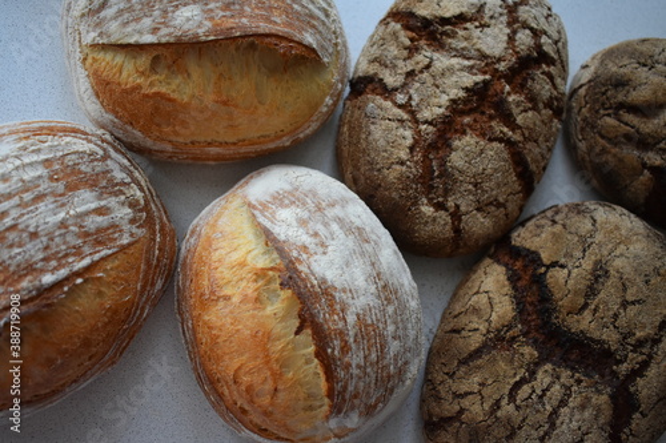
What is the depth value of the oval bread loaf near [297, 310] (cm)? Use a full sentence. The z-distance from the camera to the oval bread loaf near [297, 310] is 62.0 cm.
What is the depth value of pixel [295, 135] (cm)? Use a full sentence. The z-distance from the camera to pixel [295, 135] is 71.2 cm.
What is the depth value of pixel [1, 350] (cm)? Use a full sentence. The z-distance from the camera to pixel [1, 350] is 59.0 cm.
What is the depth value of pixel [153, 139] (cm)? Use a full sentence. The z-distance from the camera to pixel [153, 139] is 68.0 cm.
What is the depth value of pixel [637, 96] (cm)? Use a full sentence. The z-distance from the camera to pixel [637, 96] is 71.2 cm.
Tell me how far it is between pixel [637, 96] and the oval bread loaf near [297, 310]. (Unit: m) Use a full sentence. The estimated distance from the oval bread loaf near [297, 310] to pixel [637, 96] is 0.364 m.
